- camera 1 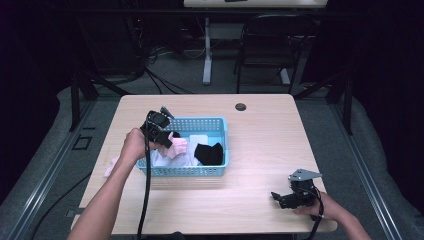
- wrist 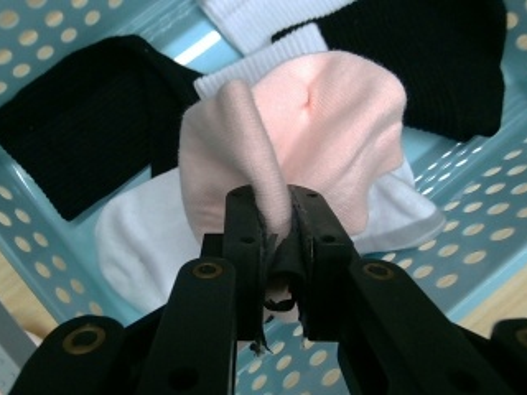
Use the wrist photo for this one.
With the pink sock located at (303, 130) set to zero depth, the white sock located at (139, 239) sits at 3 inches.
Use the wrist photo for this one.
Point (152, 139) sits 7 inches from the camera.
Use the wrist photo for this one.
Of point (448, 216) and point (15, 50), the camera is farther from point (448, 216).
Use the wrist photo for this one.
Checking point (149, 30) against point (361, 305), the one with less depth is point (361, 305).
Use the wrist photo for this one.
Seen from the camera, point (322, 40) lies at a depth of 7 inches.
